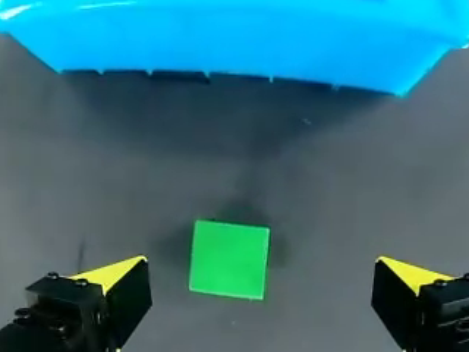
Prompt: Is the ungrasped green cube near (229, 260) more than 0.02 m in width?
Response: Yes.

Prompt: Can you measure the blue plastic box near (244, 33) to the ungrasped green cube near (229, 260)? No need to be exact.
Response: 0.09 m.

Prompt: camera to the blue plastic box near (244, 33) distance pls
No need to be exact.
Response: 0.12 m.

